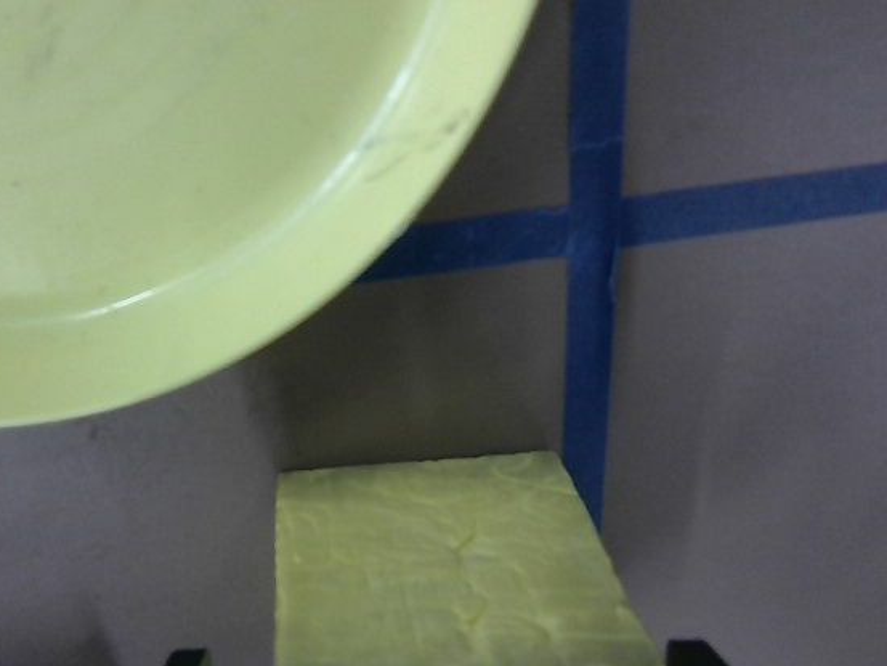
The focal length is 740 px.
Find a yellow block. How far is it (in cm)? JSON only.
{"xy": [456, 626], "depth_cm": 12.3}
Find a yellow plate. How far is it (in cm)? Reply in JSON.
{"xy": [149, 209], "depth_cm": 12.7}
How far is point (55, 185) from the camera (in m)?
0.12
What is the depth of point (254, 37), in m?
0.12
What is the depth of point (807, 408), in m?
0.17
